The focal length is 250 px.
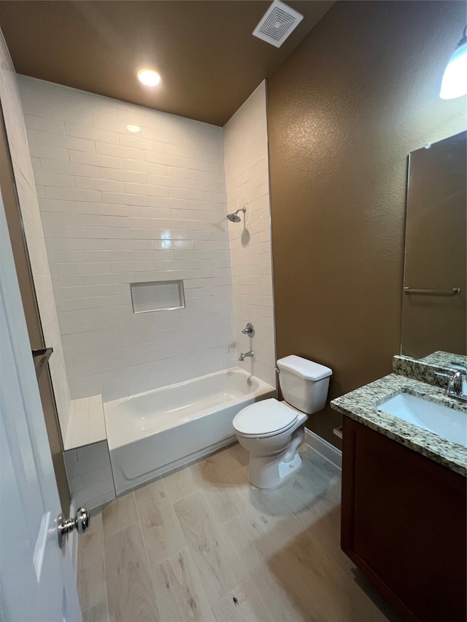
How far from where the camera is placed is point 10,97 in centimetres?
146

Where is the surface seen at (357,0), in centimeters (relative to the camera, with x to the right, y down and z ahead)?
(63, -159, 129)

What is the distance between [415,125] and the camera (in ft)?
3.79

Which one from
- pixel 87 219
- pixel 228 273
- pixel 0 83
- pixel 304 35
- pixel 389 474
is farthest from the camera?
pixel 228 273

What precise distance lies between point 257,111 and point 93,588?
123 inches

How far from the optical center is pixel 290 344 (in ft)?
6.79

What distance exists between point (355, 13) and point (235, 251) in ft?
5.52

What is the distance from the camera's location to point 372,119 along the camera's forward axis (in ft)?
4.32

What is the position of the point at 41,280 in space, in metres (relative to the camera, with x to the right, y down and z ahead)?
(-1.22, -0.19, 1.59)

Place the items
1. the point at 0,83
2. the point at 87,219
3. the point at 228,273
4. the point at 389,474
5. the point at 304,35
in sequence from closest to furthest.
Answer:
the point at 389,474 < the point at 0,83 < the point at 304,35 < the point at 87,219 < the point at 228,273

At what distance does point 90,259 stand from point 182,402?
154cm

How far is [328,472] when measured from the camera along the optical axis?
174 centimetres

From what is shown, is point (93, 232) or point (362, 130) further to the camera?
point (93, 232)

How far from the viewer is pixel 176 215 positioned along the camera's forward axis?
7.70 ft

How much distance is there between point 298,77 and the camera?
1.66 m

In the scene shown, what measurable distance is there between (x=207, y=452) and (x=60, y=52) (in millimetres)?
2877

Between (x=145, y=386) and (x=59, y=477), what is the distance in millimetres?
1075

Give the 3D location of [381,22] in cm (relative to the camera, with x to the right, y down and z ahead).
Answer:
(72, -139, 122)

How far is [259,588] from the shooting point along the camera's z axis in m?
1.14

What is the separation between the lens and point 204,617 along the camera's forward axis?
105 cm

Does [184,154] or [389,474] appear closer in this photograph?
[389,474]

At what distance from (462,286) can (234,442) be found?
1.86 meters
